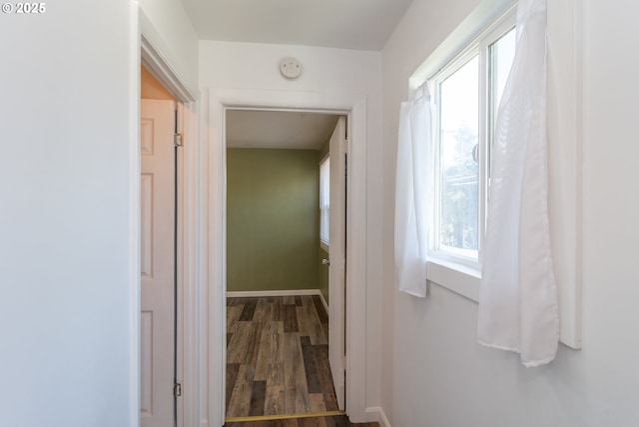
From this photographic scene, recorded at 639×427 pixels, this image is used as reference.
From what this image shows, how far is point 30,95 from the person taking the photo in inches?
23.4

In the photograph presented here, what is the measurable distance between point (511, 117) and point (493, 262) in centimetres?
40

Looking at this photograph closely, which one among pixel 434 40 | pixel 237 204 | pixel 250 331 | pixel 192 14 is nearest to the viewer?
pixel 434 40

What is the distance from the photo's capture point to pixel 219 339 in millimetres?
1776

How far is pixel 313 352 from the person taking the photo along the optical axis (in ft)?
9.23

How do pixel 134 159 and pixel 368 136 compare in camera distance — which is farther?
pixel 368 136

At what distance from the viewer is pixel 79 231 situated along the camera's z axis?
734 mm

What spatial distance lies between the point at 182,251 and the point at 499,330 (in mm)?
1550

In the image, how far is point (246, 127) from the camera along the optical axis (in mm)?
3525

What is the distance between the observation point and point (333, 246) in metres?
2.25

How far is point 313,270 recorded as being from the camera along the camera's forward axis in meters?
4.71

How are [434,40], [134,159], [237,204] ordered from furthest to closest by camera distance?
[237,204], [434,40], [134,159]

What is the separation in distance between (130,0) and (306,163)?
3744 mm

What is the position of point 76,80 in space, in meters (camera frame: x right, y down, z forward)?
(-0.61, -0.33, 0.72)

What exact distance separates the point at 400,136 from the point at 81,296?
4.48ft

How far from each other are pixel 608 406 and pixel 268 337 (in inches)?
117

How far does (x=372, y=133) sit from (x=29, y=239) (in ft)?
5.56

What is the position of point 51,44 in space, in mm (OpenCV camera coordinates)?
(-601, -378, 645)

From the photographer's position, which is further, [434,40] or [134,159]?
[434,40]

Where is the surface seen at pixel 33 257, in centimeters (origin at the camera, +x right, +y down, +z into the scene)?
(-59, 9, 60)

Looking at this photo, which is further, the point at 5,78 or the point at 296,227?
the point at 296,227

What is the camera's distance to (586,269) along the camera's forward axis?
25.1 inches

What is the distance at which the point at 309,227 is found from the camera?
4688mm
